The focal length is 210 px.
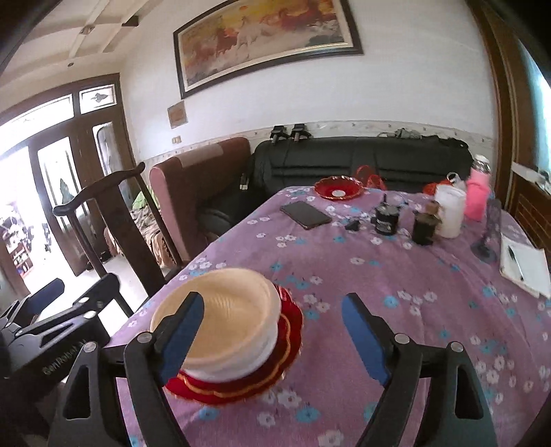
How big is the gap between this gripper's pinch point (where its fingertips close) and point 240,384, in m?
0.137

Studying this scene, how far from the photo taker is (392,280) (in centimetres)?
31.1

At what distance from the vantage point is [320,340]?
0.815 feet

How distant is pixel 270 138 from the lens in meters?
1.686

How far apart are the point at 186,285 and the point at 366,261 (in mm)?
308

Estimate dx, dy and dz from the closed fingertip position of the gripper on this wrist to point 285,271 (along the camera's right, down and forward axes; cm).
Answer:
(2.3, 2.5, 25.1)

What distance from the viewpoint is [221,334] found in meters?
0.231

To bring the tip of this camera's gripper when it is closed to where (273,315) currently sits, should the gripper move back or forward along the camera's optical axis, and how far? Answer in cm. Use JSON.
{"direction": "forward", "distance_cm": 5.6}

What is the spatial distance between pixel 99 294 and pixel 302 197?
2.046 ft

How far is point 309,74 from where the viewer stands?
4.344 feet

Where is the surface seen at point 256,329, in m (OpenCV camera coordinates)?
(-0.013, 0.080, 0.171)

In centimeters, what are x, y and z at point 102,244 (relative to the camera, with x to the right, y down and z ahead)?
(-234.9, 10.9, 223.1)

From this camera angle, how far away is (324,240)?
452 millimetres

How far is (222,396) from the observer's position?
169mm

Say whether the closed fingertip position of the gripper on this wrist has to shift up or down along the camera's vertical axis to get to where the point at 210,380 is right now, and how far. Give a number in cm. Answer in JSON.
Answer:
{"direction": "down", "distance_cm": 10.9}

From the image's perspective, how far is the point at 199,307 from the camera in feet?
0.362

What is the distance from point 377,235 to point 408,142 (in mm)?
1249

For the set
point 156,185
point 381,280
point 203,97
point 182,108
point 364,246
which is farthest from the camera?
point 182,108

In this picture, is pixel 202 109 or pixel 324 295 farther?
pixel 202 109

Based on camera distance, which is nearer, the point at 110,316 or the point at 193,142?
the point at 110,316

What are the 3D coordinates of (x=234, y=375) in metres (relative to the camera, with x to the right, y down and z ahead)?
(-0.037, 0.135, 0.172)

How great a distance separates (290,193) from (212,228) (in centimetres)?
89.1

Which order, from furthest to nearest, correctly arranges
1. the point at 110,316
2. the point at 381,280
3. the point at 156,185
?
the point at 110,316 → the point at 156,185 → the point at 381,280

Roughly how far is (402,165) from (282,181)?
0.914 metres

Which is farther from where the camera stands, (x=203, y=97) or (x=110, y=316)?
(x=203, y=97)

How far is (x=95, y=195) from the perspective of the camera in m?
0.544

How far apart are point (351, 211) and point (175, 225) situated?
1.169 metres
